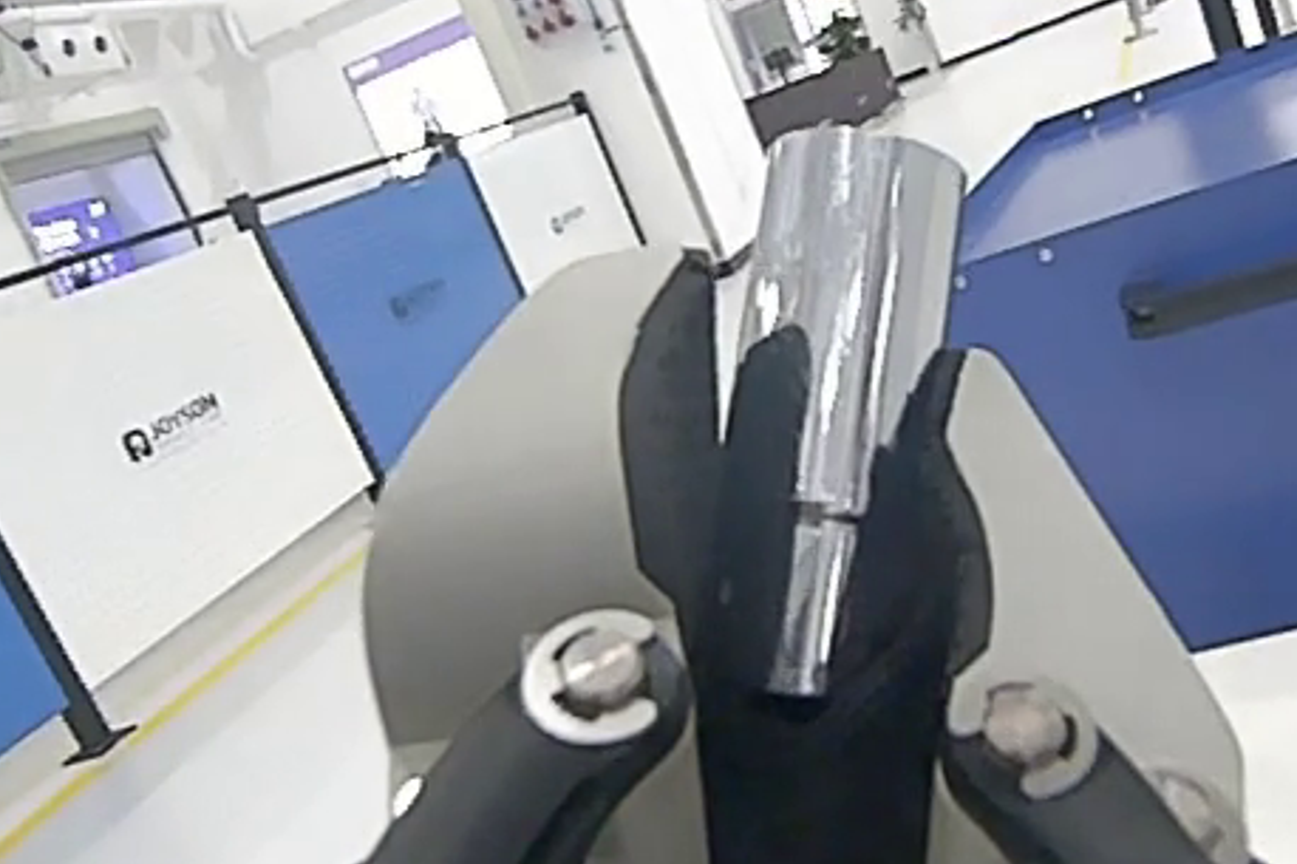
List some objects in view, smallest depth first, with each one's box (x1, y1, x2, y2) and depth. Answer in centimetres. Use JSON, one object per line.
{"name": "blue barrier panel", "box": [263, 159, 518, 476], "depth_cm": 498.4}
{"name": "white barrier panel", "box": [464, 113, 637, 292], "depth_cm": 607.2}

